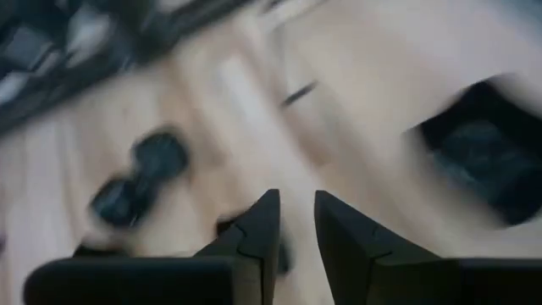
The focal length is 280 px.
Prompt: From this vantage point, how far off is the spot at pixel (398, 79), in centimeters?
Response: 41.1 cm

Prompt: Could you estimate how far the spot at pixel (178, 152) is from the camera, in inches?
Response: 16.3 in

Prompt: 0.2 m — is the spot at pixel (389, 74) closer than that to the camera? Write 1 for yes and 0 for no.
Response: 0

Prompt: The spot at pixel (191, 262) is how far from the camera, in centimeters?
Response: 3.6 cm

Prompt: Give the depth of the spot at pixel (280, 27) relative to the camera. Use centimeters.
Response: 50.8 cm

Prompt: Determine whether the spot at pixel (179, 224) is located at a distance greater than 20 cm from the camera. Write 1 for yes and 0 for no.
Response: 1

